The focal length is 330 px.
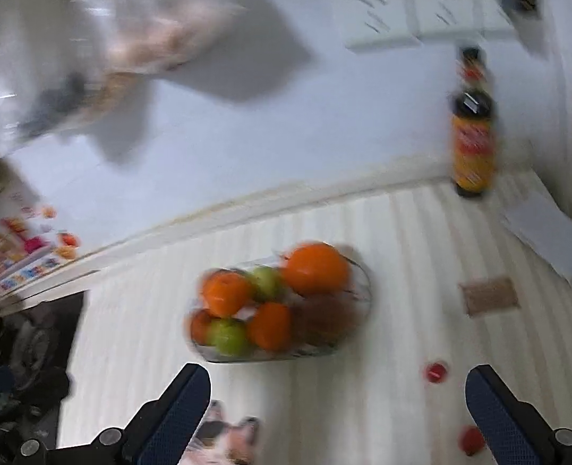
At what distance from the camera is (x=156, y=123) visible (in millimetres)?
466

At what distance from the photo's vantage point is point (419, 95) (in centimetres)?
41.4

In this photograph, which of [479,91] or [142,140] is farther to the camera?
[142,140]

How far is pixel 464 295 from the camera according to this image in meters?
0.372

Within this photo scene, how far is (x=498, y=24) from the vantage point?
0.300 metres

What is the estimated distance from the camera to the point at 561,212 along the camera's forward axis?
367 mm

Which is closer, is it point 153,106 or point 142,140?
point 153,106

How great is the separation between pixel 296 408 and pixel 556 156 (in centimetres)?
57.7

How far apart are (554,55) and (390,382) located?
526mm

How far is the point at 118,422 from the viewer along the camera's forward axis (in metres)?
0.441

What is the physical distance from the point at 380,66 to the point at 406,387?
409mm

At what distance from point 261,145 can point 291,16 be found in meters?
0.210

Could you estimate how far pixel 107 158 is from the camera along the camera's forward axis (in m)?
0.511

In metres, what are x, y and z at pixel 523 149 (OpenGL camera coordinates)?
(0.395, 0.159, -0.442)

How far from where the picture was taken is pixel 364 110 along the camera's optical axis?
44.5 cm

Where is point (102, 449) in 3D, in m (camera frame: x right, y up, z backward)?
(-0.050, -0.052, -0.060)

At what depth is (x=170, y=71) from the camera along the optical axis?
400mm

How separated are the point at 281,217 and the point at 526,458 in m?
0.548

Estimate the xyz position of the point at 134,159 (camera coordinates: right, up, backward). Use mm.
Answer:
(-264, 131, -517)

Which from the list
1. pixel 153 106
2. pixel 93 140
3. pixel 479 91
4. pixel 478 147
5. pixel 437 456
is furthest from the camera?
pixel 93 140

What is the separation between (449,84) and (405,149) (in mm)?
133

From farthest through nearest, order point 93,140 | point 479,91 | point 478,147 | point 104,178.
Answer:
point 104,178
point 93,140
point 478,147
point 479,91

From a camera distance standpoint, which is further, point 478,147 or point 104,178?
point 104,178
